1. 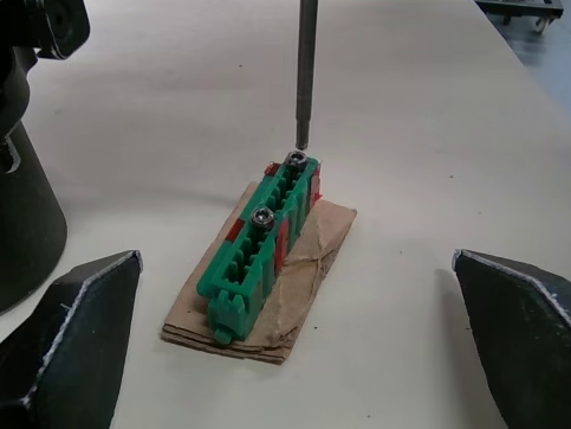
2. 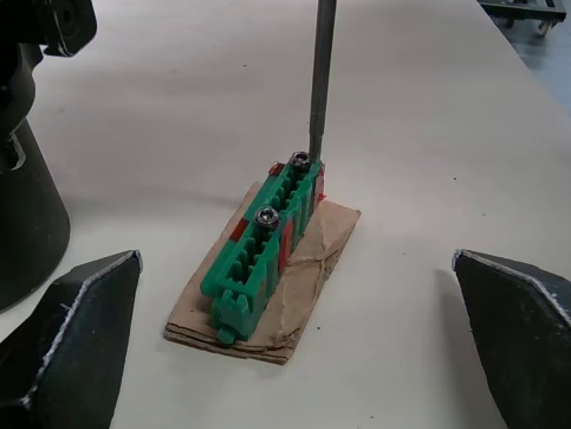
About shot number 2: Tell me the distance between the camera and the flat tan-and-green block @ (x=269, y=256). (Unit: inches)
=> ~3.7 inches
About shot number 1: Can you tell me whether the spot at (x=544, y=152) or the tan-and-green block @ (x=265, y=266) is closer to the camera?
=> The tan-and-green block @ (x=265, y=266)
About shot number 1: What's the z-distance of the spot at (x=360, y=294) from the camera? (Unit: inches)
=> ~4.1 inches
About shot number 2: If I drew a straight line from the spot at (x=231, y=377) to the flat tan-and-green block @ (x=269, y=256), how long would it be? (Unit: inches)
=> ~1.0 inches
